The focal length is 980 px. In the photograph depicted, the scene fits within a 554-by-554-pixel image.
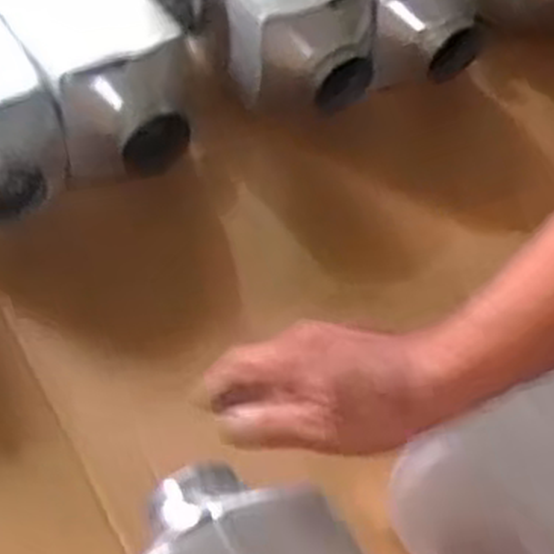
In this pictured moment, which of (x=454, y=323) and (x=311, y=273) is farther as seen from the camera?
(x=311, y=273)

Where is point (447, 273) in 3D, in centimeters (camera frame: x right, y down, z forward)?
(16.6, -0.4, 97.4)

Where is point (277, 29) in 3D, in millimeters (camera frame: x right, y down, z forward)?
(1, -249, 991)

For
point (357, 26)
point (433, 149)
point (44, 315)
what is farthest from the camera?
point (433, 149)

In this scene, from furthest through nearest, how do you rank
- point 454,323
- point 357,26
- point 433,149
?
point 433,149 > point 357,26 > point 454,323

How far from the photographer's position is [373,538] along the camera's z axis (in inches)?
29.27

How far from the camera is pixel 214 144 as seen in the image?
101.3 centimetres

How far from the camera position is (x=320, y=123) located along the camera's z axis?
1.061m

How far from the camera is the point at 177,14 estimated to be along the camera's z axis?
3.578ft

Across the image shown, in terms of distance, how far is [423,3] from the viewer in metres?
1.056

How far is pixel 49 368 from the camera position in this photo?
2.862 feet

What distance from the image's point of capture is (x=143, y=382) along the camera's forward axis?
2.937 feet

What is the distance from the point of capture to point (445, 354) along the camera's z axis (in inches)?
19.43

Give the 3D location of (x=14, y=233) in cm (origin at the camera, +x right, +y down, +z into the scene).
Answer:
(-24.6, -4.1, 90.8)

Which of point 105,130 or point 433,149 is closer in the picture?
point 105,130

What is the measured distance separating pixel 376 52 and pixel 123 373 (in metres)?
0.436

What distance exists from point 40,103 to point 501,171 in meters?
0.544

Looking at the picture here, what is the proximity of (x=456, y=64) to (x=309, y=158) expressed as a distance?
0.201m

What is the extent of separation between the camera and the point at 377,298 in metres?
0.944

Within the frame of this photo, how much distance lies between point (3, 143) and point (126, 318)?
7.82 inches

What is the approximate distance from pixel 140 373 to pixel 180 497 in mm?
269

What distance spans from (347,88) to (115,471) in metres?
0.464

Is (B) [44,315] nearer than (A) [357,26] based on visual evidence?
Yes
